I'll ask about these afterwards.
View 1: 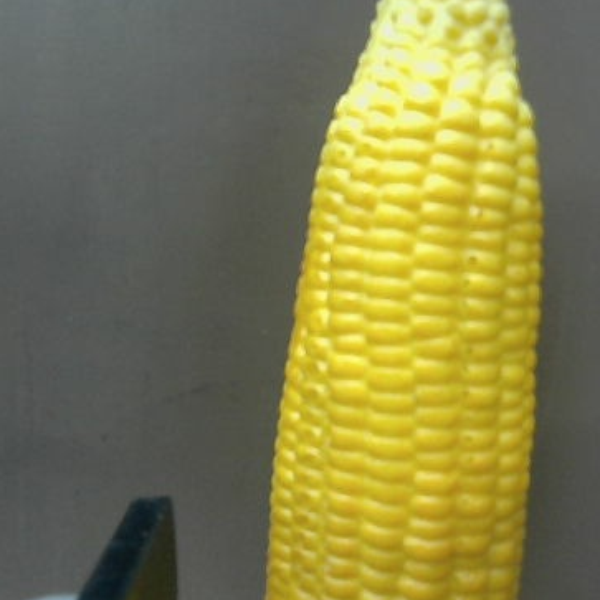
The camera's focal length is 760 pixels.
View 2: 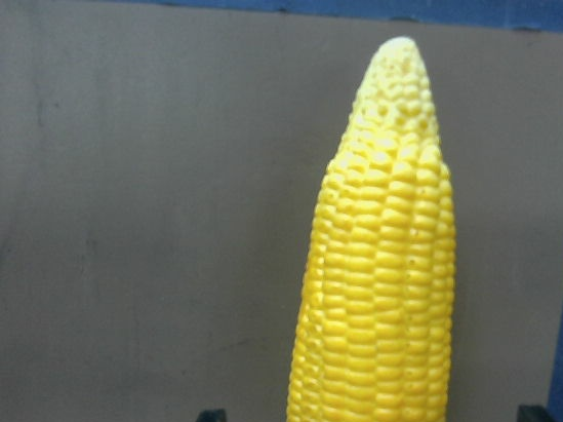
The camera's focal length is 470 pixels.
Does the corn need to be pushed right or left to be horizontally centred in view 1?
left

